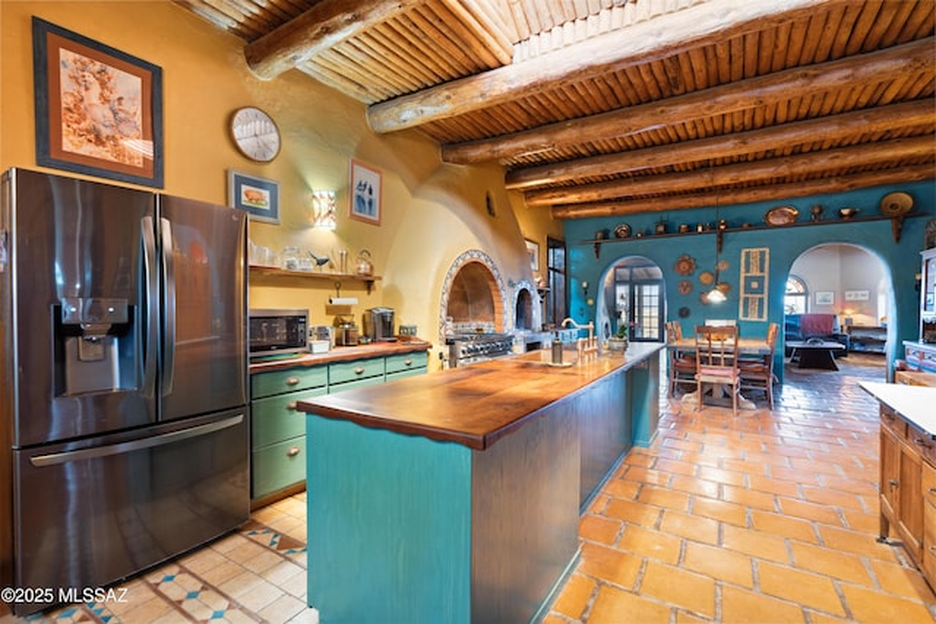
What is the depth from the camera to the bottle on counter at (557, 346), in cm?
268.6
